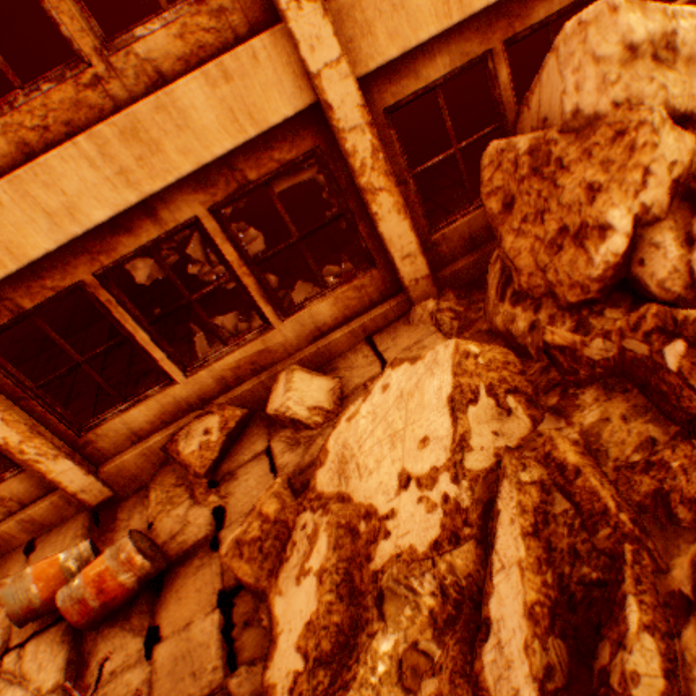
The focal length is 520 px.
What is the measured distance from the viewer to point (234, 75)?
5316 millimetres

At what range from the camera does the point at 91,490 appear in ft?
22.6

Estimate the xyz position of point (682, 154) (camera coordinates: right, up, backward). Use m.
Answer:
(2.81, 1.59, -4.29)

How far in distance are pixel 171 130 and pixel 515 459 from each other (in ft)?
14.6

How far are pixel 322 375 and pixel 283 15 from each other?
11.6 feet

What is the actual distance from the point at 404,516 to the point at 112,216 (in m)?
4.15

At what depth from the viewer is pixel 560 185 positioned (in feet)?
15.2

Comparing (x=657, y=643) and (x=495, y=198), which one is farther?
(x=495, y=198)

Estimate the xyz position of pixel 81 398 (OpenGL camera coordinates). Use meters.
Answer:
(-4.21, -0.88, -8.83)

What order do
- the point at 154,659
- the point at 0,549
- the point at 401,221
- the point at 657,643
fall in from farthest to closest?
the point at 0,549 → the point at 401,221 → the point at 154,659 → the point at 657,643

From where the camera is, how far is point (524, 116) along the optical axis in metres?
5.85

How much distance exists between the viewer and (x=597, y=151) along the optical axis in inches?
174

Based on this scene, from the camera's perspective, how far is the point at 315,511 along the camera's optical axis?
4.38 meters

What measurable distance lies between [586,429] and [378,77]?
13.9 feet

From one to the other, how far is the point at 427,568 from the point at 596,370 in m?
1.81

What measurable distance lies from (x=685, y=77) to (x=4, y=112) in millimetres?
6030

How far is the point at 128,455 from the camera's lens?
690 cm

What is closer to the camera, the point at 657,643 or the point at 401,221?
the point at 657,643

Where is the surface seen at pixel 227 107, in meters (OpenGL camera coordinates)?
(-1.09, 2.23, -5.42)

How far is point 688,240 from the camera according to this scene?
13.4ft

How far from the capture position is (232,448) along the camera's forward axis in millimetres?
6659

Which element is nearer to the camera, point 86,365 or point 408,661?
point 408,661

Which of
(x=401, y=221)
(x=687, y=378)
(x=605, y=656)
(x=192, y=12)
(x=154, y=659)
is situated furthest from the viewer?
(x=401, y=221)
